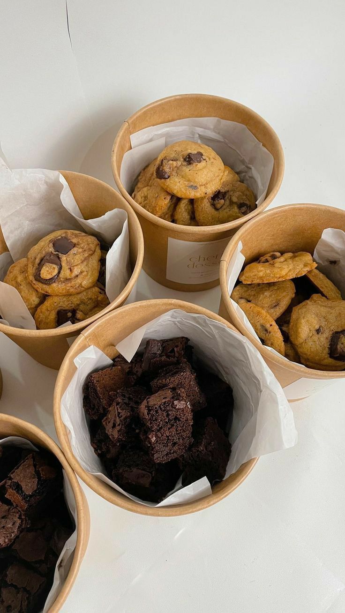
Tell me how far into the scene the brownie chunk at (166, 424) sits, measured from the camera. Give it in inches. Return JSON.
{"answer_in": 11.9}
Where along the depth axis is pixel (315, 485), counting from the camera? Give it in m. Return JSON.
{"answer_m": 0.389}
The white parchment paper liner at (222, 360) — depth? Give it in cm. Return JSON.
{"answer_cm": 34.8}
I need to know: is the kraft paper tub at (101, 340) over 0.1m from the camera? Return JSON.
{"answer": true}
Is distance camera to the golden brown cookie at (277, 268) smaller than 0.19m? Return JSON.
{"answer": false}
